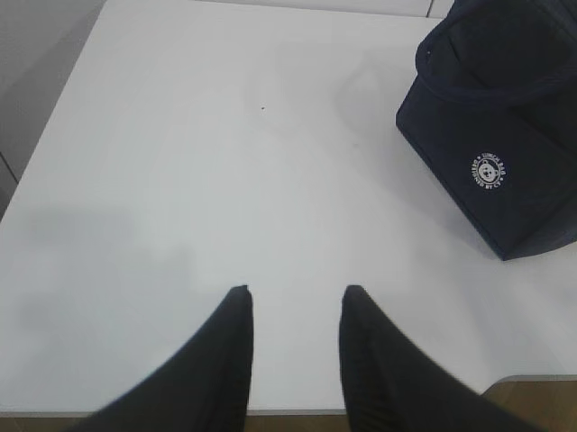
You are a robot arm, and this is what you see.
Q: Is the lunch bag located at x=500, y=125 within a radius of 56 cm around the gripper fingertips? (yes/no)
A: yes
